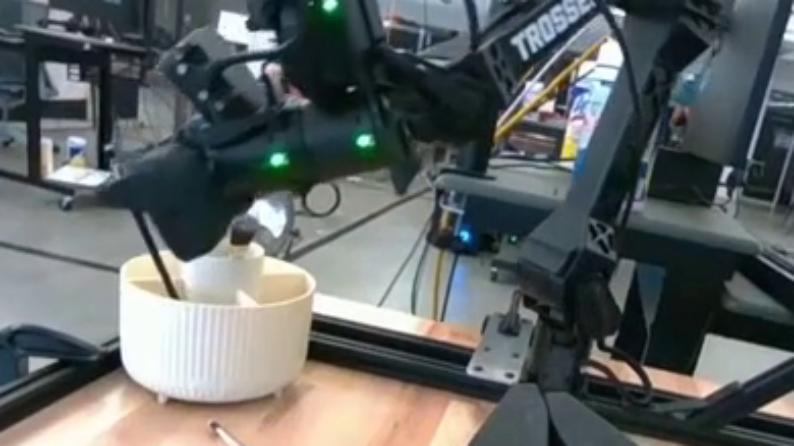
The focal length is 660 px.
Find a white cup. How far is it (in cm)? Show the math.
Pixel: (214, 330)
Edge pixels: (121, 315), (312, 315)
Span in the image = 312 − 121 = 191 px
Physical span ≈ 14.0 cm
Distance from the camera = focal length × physical span ÷ span in the image = 660 × 14.0 ÷ 191 = 48.4 cm
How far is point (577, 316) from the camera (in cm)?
58.4
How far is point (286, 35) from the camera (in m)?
0.396
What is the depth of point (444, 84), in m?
0.433
